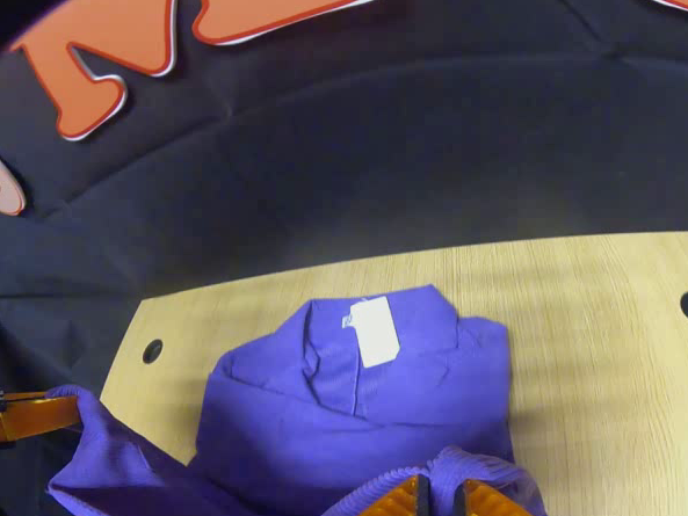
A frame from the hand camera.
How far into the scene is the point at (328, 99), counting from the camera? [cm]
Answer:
29.9 cm
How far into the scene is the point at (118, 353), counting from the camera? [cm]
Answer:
67.9 cm
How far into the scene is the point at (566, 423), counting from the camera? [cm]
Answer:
28.3 cm
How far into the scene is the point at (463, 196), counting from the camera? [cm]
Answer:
40.7 cm
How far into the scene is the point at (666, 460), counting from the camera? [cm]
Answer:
20.2 cm
